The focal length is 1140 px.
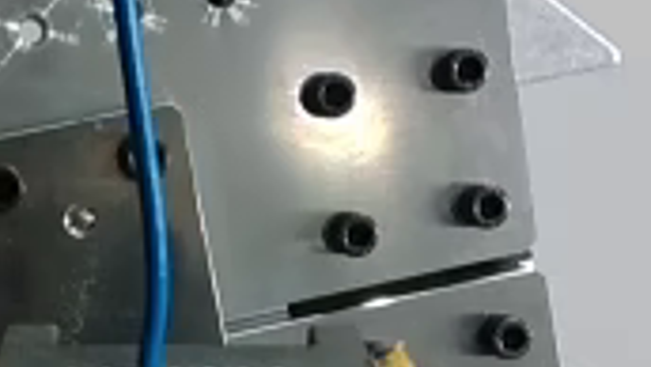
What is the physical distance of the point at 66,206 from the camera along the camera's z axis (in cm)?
22.8

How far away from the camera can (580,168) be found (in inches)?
12.02

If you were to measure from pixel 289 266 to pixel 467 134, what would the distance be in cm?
4.9

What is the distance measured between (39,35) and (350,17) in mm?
66

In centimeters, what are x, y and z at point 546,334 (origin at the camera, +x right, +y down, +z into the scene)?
(4.9, 3.4, 26.4)

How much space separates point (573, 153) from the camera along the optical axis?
30.4 centimetres

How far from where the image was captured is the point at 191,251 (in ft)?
0.777

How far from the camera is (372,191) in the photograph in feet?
0.831

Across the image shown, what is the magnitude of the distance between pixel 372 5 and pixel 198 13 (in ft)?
0.125

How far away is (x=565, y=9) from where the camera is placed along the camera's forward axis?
0.974ft

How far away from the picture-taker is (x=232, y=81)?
243mm

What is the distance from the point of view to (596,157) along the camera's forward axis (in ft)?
1.005

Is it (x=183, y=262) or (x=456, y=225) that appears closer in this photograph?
(x=183, y=262)

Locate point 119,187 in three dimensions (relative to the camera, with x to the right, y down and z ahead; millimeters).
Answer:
(-42, 1, 232)

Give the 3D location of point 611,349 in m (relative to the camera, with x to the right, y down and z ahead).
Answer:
(0.075, 0.045, 0.317)

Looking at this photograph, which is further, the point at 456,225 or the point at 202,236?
the point at 456,225

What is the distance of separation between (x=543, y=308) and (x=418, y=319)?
28mm

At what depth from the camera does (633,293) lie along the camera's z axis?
315 mm

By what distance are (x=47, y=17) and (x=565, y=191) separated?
14.4 cm
